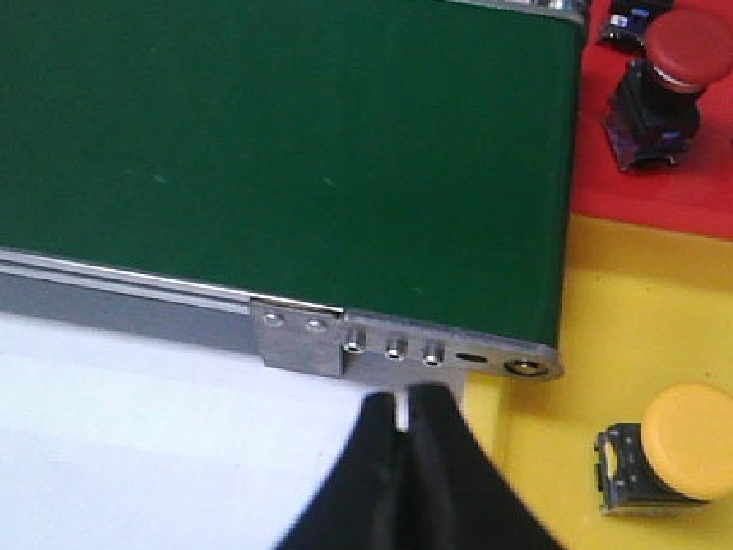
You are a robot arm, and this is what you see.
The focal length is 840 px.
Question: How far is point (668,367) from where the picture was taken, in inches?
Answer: Somewhere near 14.4 in.

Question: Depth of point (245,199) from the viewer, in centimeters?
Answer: Looks like 31.6 cm.

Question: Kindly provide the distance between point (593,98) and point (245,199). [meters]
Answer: That's roughly 0.204 m.

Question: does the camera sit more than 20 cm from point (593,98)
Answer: Yes

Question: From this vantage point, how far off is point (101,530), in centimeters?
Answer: Looks like 33.5 cm.

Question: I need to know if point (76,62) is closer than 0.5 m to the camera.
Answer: Yes

